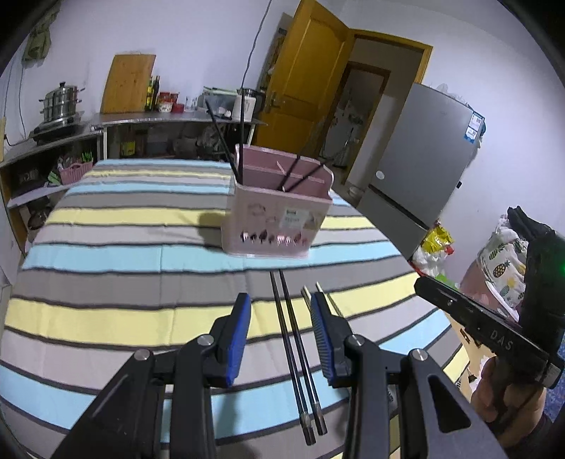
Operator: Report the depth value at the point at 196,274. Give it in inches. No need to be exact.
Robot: 11 inches
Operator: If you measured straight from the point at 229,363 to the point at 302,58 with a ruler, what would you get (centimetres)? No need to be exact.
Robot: 195 centimetres
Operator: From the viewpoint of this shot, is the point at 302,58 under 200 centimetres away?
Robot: yes
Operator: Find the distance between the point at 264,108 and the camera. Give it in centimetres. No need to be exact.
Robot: 143 centimetres
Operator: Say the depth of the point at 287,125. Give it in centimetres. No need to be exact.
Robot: 168 centimetres
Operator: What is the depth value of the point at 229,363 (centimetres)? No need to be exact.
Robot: 7 centimetres
